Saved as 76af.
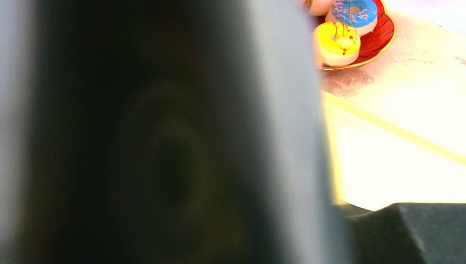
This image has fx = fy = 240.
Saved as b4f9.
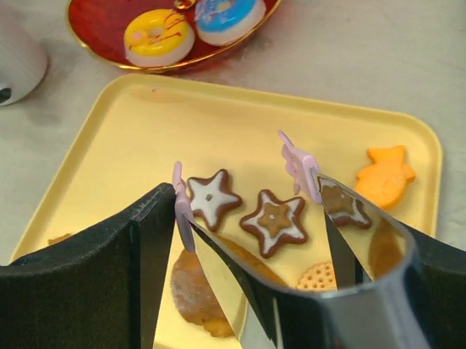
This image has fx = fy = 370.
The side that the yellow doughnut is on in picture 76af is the right.
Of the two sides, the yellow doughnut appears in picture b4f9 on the left.
